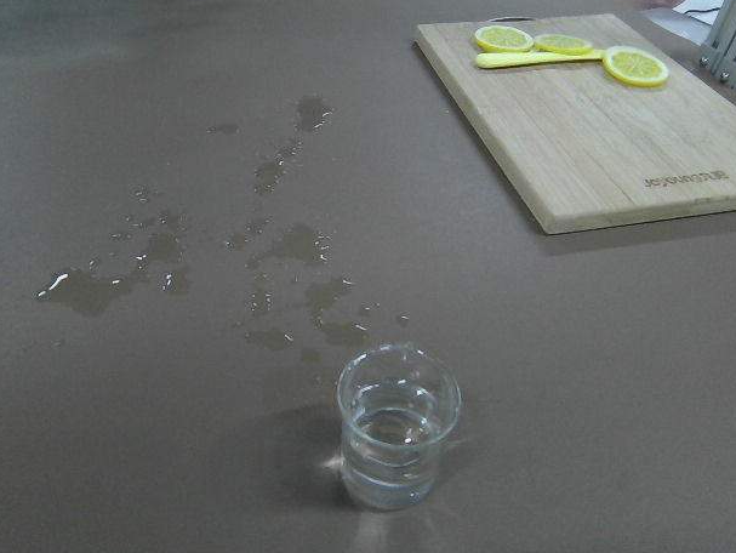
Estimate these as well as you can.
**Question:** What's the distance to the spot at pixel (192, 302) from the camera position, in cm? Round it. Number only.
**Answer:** 34

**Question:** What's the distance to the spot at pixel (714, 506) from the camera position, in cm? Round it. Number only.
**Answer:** 26

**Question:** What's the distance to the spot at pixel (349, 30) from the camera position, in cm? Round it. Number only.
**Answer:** 62

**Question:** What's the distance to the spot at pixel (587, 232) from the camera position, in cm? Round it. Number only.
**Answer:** 40

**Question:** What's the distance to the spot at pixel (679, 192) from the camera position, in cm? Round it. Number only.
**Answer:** 41

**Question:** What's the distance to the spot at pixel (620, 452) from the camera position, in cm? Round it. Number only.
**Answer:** 28

